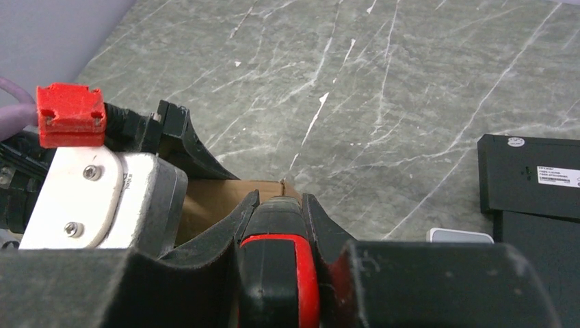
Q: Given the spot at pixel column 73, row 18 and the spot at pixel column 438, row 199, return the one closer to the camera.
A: the spot at pixel column 438, row 199
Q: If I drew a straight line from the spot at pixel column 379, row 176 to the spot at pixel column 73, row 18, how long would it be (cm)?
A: 65.7 centimetres
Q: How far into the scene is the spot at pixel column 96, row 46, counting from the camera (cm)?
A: 63.6 centimetres
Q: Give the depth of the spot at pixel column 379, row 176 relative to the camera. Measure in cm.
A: 41.4 centimetres
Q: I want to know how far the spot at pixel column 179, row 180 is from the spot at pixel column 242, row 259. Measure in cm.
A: 6.2 centimetres
